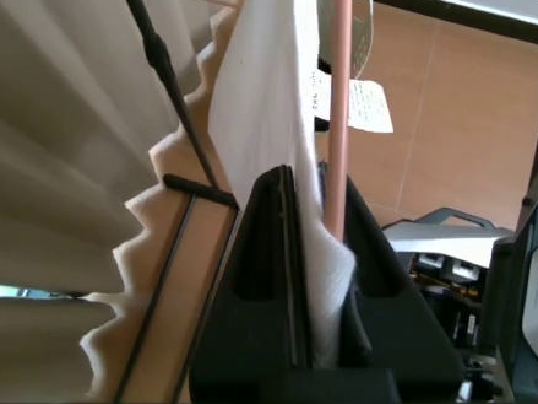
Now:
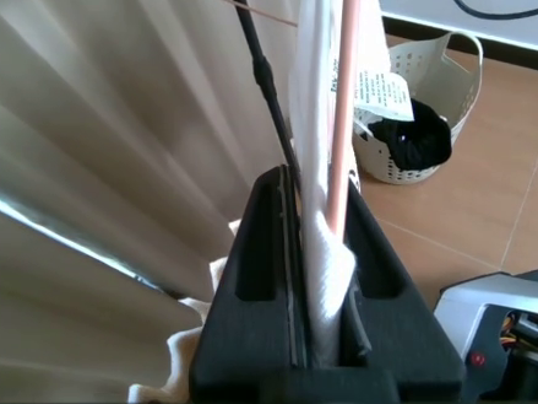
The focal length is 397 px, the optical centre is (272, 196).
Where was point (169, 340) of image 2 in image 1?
[82, 342]
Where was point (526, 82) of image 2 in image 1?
[406, 25]
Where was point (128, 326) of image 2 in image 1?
[28, 347]
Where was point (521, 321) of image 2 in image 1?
[421, 259]
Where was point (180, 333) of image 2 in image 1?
[92, 331]
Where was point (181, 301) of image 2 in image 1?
[85, 298]
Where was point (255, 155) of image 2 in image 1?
[143, 126]
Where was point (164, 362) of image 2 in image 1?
[83, 365]
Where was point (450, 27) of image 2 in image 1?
out of view
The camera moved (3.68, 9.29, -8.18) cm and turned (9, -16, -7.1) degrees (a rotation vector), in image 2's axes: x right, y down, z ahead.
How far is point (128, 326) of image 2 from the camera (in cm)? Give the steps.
Same point in image 1: (28, 347)
Lens distortion: small
With the camera's turn undone = (28, 347) rotated by (-9, 16, 7.1) degrees = (132, 375)
Disparity in y = 375 - 326 = 49 px
Pixels from centre = 375 - 196 = 179 px
Depth = (focal length * move down - pixels from centre * move ahead) / disparity = (397 * 9.29 - 179 * (-8.18)) / 49 = (3688.13 - (-1464.22)) / 49 = 5152.35 / 49 = 105.2 cm
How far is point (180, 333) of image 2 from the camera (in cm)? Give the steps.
Same point in image 1: (92, 331)
Lens distortion: small
With the camera's turn undone = (92, 331) rotated by (-9, 16, 7.1) degrees = (188, 373)
Disparity in y = 373 - 333 = 40 px
Pixels from centre = 373 - 196 = 177 px
Depth = (focal length * move down - pixels from centre * move ahead) / disparity = (397 * 9.29 - 177 * (-8.18)) / 40 = (3688.13 - (-1447.86)) / 40 = 5135.99 / 40 = 128.4 cm
